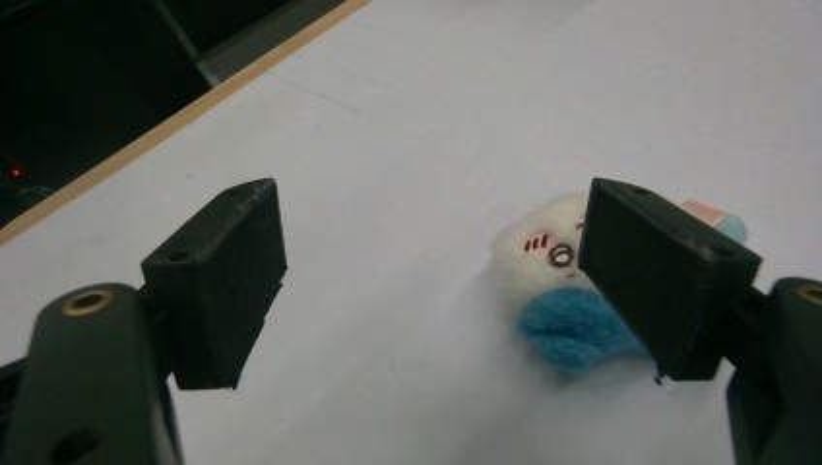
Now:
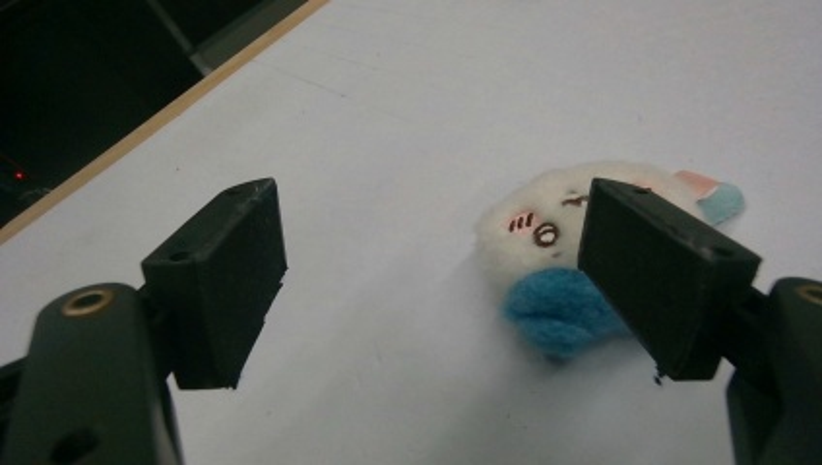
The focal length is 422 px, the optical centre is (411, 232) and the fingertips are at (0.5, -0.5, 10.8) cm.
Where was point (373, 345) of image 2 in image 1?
[382, 355]
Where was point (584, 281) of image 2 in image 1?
[597, 301]
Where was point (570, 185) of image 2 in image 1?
[584, 209]
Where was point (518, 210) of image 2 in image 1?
[534, 231]
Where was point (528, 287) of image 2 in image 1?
[542, 305]
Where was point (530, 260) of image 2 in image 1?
[545, 279]
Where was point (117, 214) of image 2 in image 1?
[125, 216]
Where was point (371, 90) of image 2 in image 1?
[385, 107]
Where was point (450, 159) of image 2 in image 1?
[464, 179]
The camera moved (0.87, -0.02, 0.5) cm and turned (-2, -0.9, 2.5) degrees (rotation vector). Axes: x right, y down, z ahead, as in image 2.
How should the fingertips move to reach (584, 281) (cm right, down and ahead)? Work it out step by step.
Match in image 1: (597, 301)
Lens distortion: small
Corrected for the turn = (597, 301) rotated by (2, 0.9, -2.5) degrees = (607, 278)
Shift in x = 607 - 584 = 23 px
Pixels from centre = 607 - 411 = 196 px
Depth = (focal length · move right - pixels from centre · move ahead) / shift = (422 · 0.87 - 196 · 0.5) / 23 = (367.14 - 98) / 23 = 269.14 / 23 = 11.7 cm
Right of the camera = (x - centre x) · depth / focal length = (584 - 411) · 11.7 / 422 = 4.8 cm
Down from the camera = (y - centre y) · depth / focal length = (281 - 232) · 11.7 / 422 = 1.4 cm
Offset = (right, down, depth) - fingertips = (4.8, 1.4, 11.7) - (0.5, -0.5, 10.8) = (4.3, 1.9, 0.9) cm
Between the fingers? no
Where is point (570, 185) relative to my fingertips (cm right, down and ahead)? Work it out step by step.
Match in image 1: (584, 209)
Lens distortion: small
Corrected for the turn = (584, 209) rotated by (2, 0.9, -2.5) degrees = (591, 186)
Shift in x = 591 - 570 = 21 px
Pixels from centre = 591 - 411 = 180 px
Depth = (focal length · move right - pixels from centre · move ahead) / shift = (422 · 0.87 - 180 · 0.5) / 21 = (367.14 - 90) / 21 = 277.14 / 21 = 13.2 cm
Right of the camera = (x - centre x) · depth / focal length = (570 - 411) · 13.2 / 422 = 5.0 cm
Down from the camera = (y - centre y) · depth / focal length = (185 - 232) · 13.2 / 422 = -1.5 cm
Offset = (right, down, depth) - fingertips = (5.0, -1.5, 13.2) - (0.5, -0.5, 10.8) = (4.5, -1.0, 2.4) cm
Between the fingers? no
